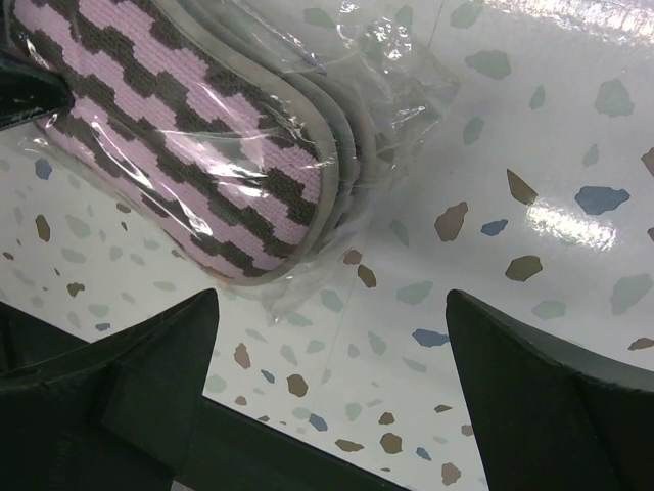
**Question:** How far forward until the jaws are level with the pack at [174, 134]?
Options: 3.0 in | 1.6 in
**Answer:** 1.6 in

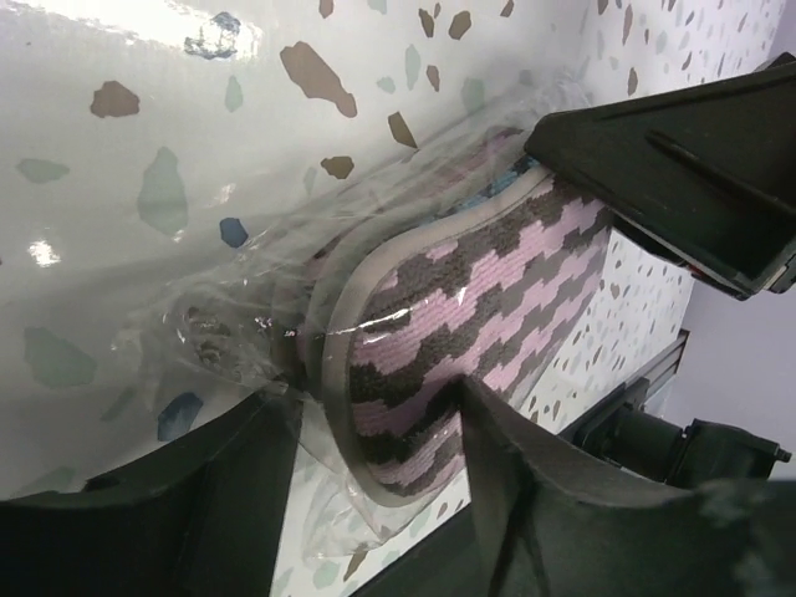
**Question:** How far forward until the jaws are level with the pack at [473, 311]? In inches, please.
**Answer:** 0.4 in

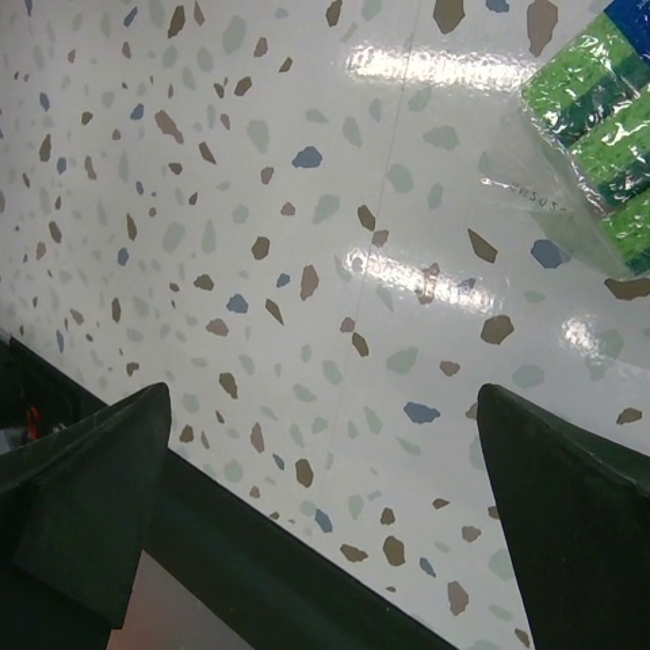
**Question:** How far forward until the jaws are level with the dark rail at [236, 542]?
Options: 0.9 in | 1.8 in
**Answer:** 1.8 in

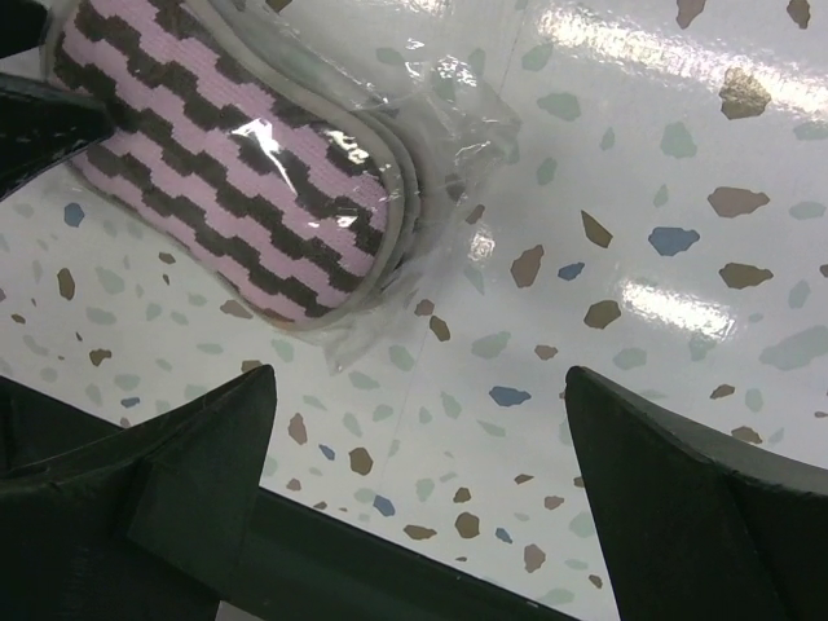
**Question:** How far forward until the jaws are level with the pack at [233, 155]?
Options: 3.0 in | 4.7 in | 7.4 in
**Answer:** 3.0 in

